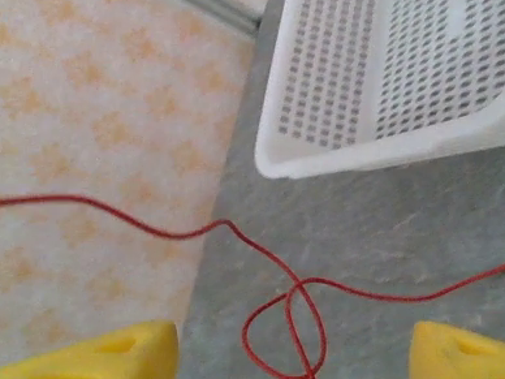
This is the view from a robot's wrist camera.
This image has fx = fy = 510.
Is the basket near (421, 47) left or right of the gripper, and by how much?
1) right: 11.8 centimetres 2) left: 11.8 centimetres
1
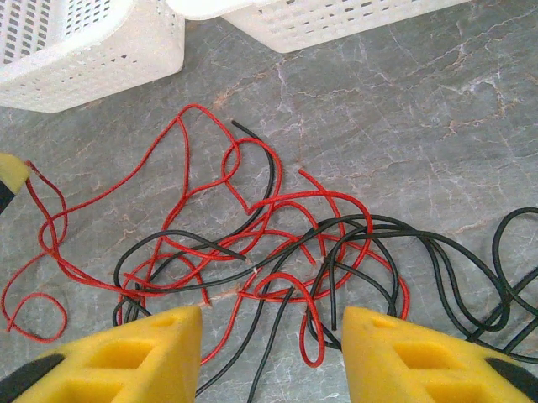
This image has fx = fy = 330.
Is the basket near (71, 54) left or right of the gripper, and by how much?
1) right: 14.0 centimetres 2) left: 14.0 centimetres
2
